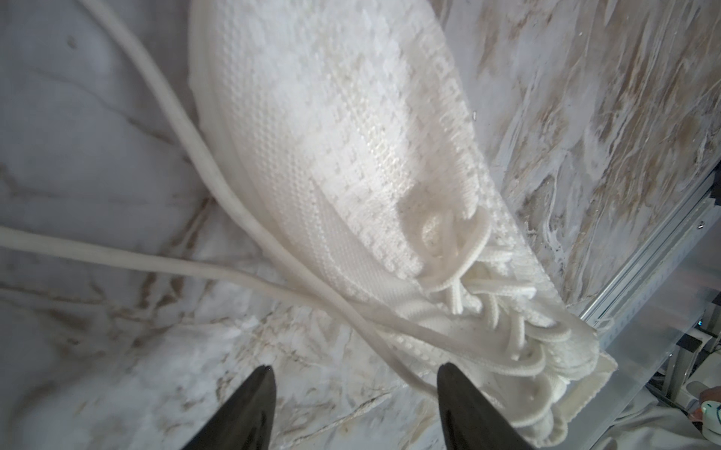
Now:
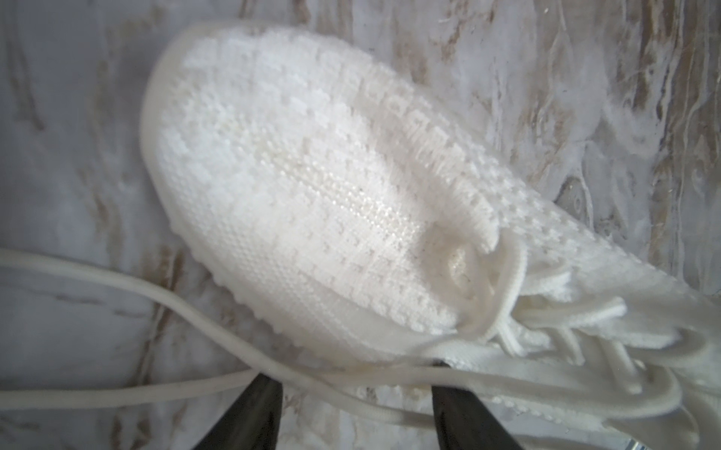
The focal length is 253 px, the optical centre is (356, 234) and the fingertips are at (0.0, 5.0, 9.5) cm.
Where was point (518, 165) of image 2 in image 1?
[524, 151]
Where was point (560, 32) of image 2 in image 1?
[582, 56]
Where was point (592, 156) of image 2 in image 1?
[567, 165]
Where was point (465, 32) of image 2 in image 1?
[530, 22]
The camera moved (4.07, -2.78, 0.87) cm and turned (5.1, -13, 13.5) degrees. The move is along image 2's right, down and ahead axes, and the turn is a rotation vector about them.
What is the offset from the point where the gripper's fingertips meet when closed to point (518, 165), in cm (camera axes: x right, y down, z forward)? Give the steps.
Match in image 1: (524, 151)
Lens distortion: small
Without the rotation = (524, 151) rotated by (-5.1, 13, -13.5) degrees = (586, 112)
Shift in x = 586 − 518 = 68 px
Pixels from centre = 586 − 356 = 230 px
Depth = (focal length × move right − pixels from centre × move ahead) ÷ shift = (253 × 4.07 − 230 × 0.87) ÷ 68 = (1029.71 − 200.1) ÷ 68 = 829.61 ÷ 68 = 12.2 cm
Right of the camera ≈ 7.8 cm
Down from the camera ≈ -3.1 cm
From the fingertips = (right, down, depth) − fingertips = (7.8, -3.1, 12.2) − (0.0, 5.0, 9.5) = (7.8, -8.1, 2.7) cm
If I closed now, would that point be between the fingertips? no
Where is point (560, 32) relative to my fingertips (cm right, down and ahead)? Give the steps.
Match in image 1: (582, 56)
Lens distortion: small
Without the rotation = (582, 56) rotated by (-5.1, 13, -13.5) degrees = (627, -12)
Shift in x = 627 − 560 = 67 px
Pixels from centre = 627 − 356 = 271 px
Depth = (focal length × move right − pixels from centre × move ahead) ÷ shift = (253 × 4.07 − 271 × 0.87) ÷ 67 = (1029.71 − 235.77) ÷ 67 = 793.94 ÷ 67 = 11.8 cm
Right of the camera ≈ 9.5 cm
Down from the camera ≈ -8.8 cm
From the fingertips = (right, down, depth) − fingertips = (9.5, -8.8, 11.8) − (0.0, 5.0, 9.5) = (9.5, -13.8, 2.3) cm
If I closed now, would that point be between the fingertips? no
